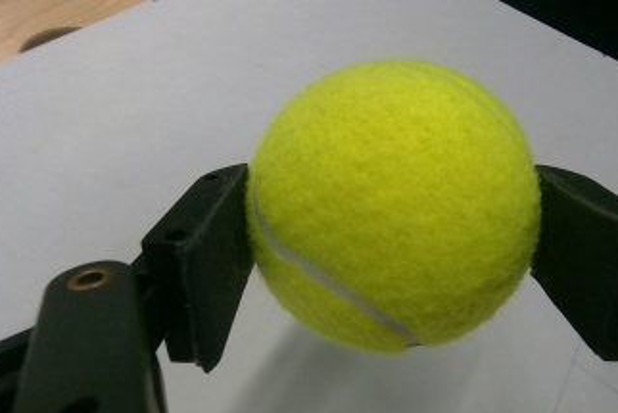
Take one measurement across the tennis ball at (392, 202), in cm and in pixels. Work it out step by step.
True span ≈ 5.3 cm
Edge pixels: (365, 64), (421, 345)
Span in pixels = √((421 - 365)² + (345 - 64)²) = 287 px
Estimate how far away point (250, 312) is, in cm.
15.9
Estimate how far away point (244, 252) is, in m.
0.095
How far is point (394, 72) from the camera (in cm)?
7.4
